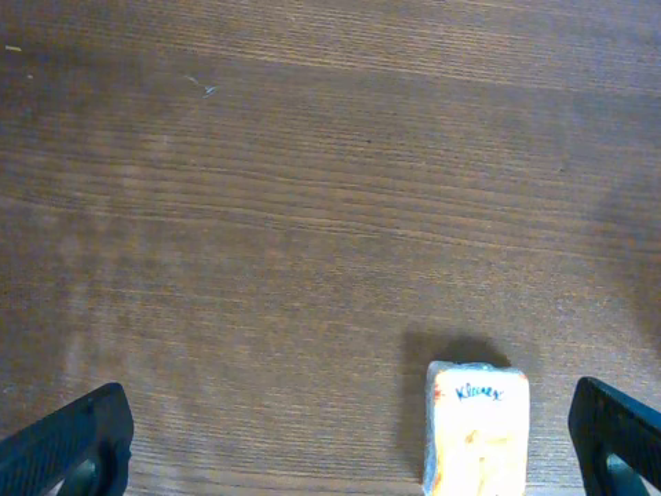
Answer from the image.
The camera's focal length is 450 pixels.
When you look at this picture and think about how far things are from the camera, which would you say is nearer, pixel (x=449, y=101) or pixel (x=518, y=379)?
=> pixel (x=518, y=379)
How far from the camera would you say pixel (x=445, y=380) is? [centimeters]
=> 23.6cm
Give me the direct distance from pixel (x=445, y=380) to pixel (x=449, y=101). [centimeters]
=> 16.8cm
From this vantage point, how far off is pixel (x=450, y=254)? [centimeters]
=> 26.7cm
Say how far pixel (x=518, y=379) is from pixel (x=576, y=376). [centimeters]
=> 4.8cm
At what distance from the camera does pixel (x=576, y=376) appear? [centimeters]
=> 25.7cm
